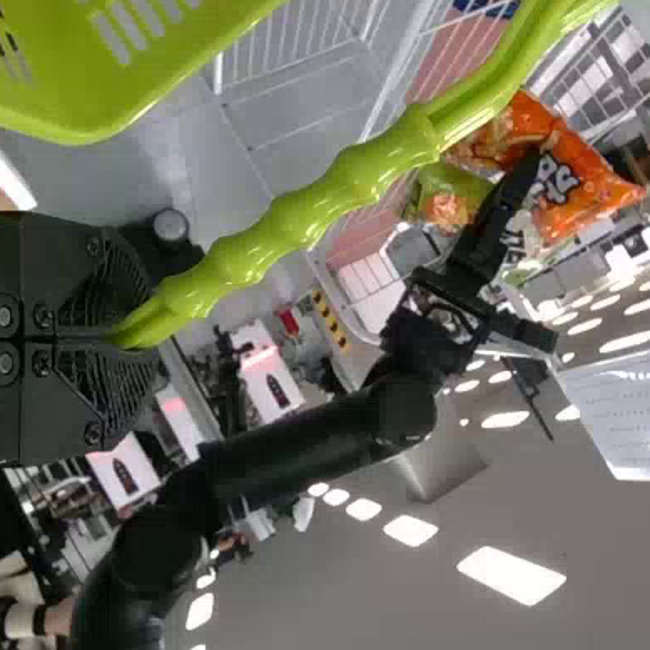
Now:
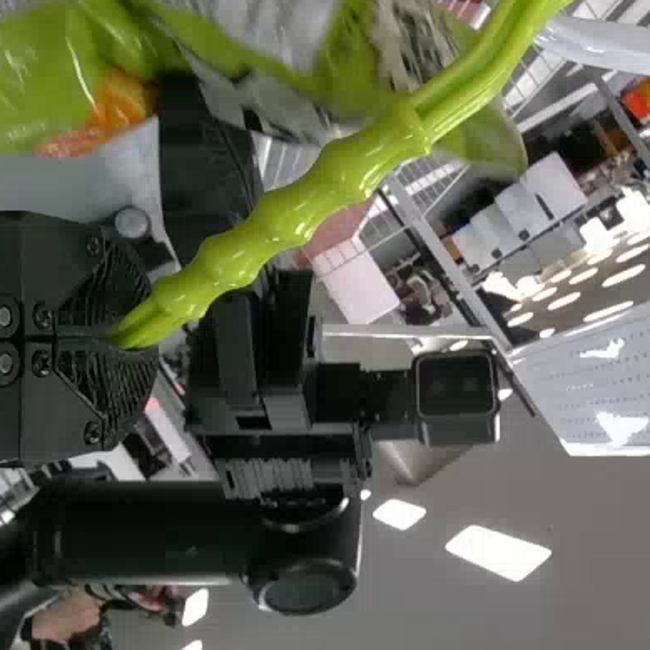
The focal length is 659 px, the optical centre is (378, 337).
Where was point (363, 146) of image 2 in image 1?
moved
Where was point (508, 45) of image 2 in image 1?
moved
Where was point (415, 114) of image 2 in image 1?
moved
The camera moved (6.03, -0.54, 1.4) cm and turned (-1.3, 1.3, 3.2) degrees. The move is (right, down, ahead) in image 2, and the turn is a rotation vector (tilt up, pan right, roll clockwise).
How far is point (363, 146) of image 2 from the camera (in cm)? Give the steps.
Match in image 1: it moved, so can't triangulate
Depth ~ 12.7 cm
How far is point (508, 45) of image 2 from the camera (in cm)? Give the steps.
Match in image 1: it moved, so can't triangulate
Depth ~ 12.3 cm
